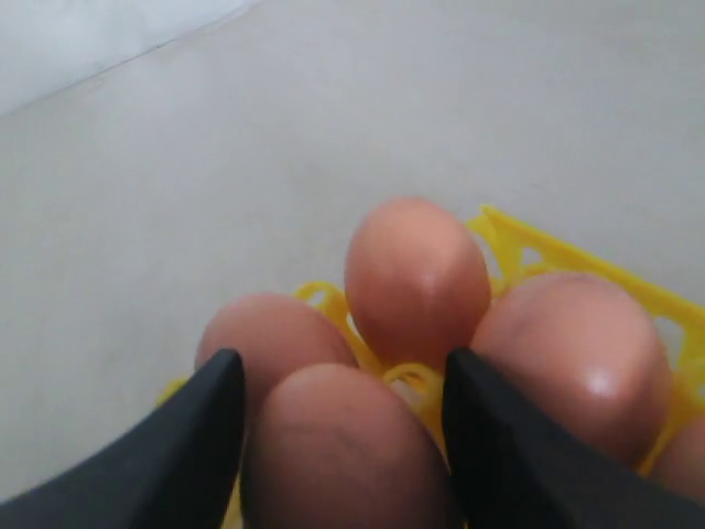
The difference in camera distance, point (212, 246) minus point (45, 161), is -15 cm.
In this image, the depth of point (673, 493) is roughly 7 cm.
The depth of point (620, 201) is 24 cm.
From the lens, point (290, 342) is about 13 cm away.
